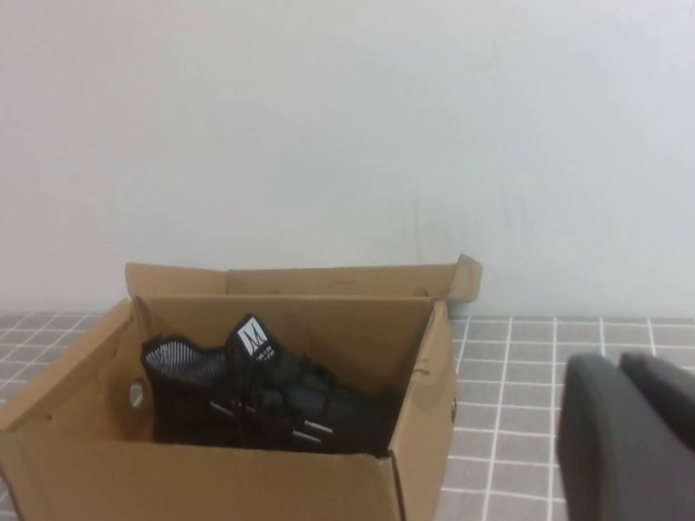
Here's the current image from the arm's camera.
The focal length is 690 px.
which nearer point (x=13, y=289) vs point (x=163, y=8)	point (x=163, y=8)
point (x=635, y=24) depth value	64.3 centimeters
true distance point (x=97, y=122) to point (x=163, y=8)	17.2 centimeters
